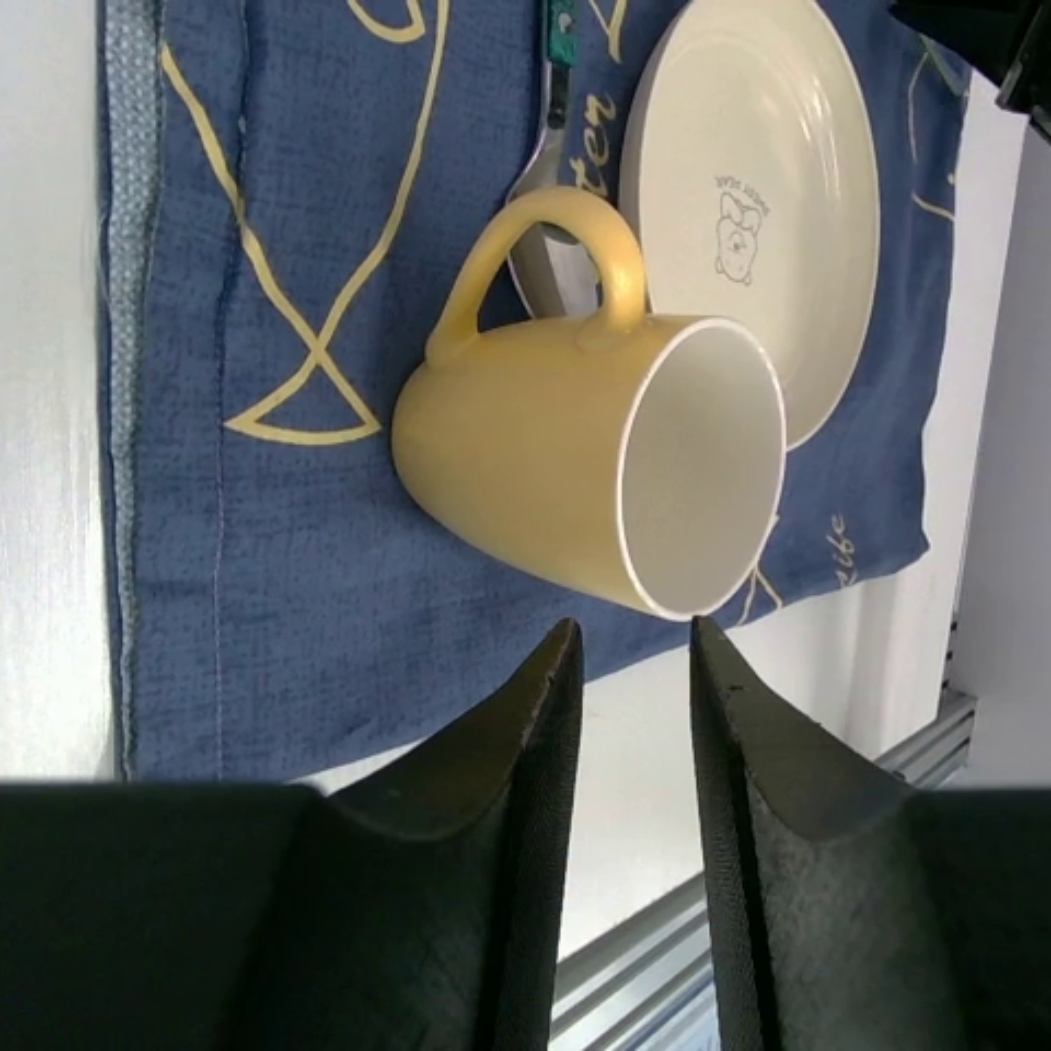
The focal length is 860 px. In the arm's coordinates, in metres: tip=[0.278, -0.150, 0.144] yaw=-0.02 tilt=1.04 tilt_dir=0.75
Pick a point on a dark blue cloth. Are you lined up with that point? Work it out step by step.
Dark blue cloth: at (316, 625)
Going straight down, the gripper lands at: (258, 528)
Offset right in the picture ≈ 0.014 m
Offset up in the picture ≈ -0.031 m
Picture right, in the arm's axes = (cos(yaw), sin(yaw)) = (cos(-0.02), sin(-0.02)) = (1.000, -0.020)
Picture up, in the arm's axes = (-sin(yaw), cos(yaw)) = (0.020, 1.000)
Move = offset right × picture right + offset up × picture up = 0.014 × (1.000, -0.020) + (-0.031) × (0.020, 1.000) = (0.013, -0.031) m
Goal = tip + move = (0.278, -0.150) + (0.013, -0.031) = (0.291, -0.181) m
Length of the move = √(0.013² + (-0.031)²) = 0.034 m
Lined up (within 0.02 m)? 0.034 ≥ 0.02, so no
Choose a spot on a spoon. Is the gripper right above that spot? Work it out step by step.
Spoon: at (555, 274)
Going straight down, the gripper lands at: (258, 528)
Offset right in the picture ≈ 0.104 m
Offset up in the picture ≈ 0.069 m
Picture right, in the arm's axes = (cos(yaw), sin(yaw)) = (cos(-0.02), sin(-0.02)) = (1.000, -0.020)
Picture up, in the arm's axes = (-sin(yaw), cos(yaw)) = (0.020, 1.000)
Move = offset right × picture right + offset up × picture up = 0.104 × (1.000, -0.020) + 0.069 × (0.020, 1.000) = (0.105, 0.067) m
Goal = tip + move = (0.278, -0.150) + (0.105, 0.067) = (0.383, -0.083) m
Length of the move = √(0.105² + 0.067²) = 0.125 m
Lined up (within 0.02 m)? 0.125 ≥ 0.02, so no
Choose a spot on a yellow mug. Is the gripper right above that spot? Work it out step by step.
Yellow mug: at (603, 449)
Going straight down, the gripper lands at: (258, 528)
Offset right in the picture ≈ 0.041 m
Offset up in the picture ≈ 0.024 m
Picture right, in the arm's axes = (cos(yaw), sin(yaw)) = (cos(-0.02), sin(-0.02)) = (1.000, -0.020)
Picture up, in the arm's axes = (-sin(yaw), cos(yaw)) = (0.020, 1.000)
Move = offset right × picture right + offset up × picture up = 0.041 × (1.000, -0.020) + 0.024 × (0.020, 1.000) = (0.041, 0.023) m
Goal = tip + move = (0.278, -0.150) + (0.041, 0.023) = (0.319, -0.127) m
Length of the move = √(0.041² + 0.023²) = 0.047 m
Lined up (within 0.02 m)? 0.047 ≥ 0.02, so no
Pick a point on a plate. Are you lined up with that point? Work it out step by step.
Plate: at (749, 169)
Going straight down, the gripper lands at: (258, 528)
Offset right in the picture ≈ 0.243 m
Offset up in the picture ≈ 0.121 m
Picture right, in the arm's axes = (cos(yaw), sin(yaw)) = (cos(-0.02), sin(-0.02)) = (1.000, -0.020)
Picture up, in the arm's axes = (-sin(yaw), cos(yaw)) = (0.020, 1.000)
Move = offset right × picture right + offset up × picture up = 0.243 × (1.000, -0.020) + 0.121 × (0.020, 1.000) = (0.245, 0.116) m
Goal = tip + move = (0.278, -0.150) + (0.245, 0.116) = (0.523, -0.034) m
Length of the move = √(0.245² + 0.116²) = 0.271 m
Lined up (within 0.02 m)? 0.271 ≥ 0.02, so no
